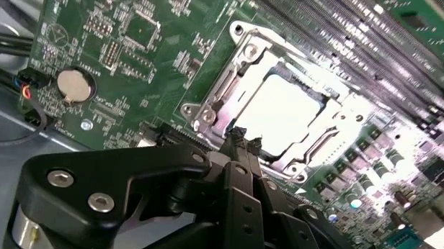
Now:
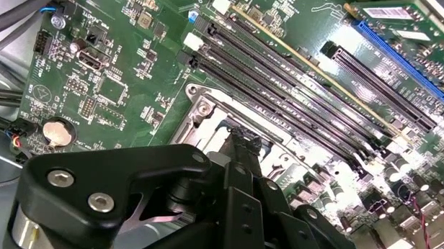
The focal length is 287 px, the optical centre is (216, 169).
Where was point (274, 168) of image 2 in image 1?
[326, 129]
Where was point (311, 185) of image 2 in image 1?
[368, 150]
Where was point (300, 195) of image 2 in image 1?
[354, 163]
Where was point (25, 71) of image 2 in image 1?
[36, 12]
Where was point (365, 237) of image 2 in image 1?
[423, 215]
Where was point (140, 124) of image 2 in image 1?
[172, 75]
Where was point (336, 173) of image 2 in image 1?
[397, 137]
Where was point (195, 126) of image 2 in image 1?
[239, 75]
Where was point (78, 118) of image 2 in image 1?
[99, 67]
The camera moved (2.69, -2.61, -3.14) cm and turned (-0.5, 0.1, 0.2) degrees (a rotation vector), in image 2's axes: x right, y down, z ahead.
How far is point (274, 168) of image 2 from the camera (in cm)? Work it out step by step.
In image 1: (326, 129)
Lens distortion: small
With the camera's turn undone = (326, 129) rotated by (0.5, -0.1, -0.2) degrees = (325, 126)
Disparity in x = 325 − 274 = 51 px
Pixels from centre = 325 − 216 = 109 px
Depth = (focal length × move right − pixels from centre × move ahead) ÷ disparity = (287 × 2.69 − 109 × (-3.14)) ÷ 51 = (772.03 − (-342.26)) ÷ 51 = 1114.29 ÷ 51 = 21.8 cm
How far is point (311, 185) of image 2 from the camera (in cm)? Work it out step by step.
In image 1: (368, 150)
Lens distortion: small
With the camera's turn undone = (368, 150) rotated by (0.5, -0.1, -0.2) degrees = (367, 147)
Disparity in x = 367 − 311 = 56 px
Pixels from centre = 367 − 216 = 151 px
Depth = (focal length × move right − pixels from centre × move ahead) ÷ disparity = (287 × 2.69 − 151 × (-3.14)) ÷ 56 = (772.03 − (-474.14)) ÷ 56 = 1246.17 ÷ 56 = 22.3 cm
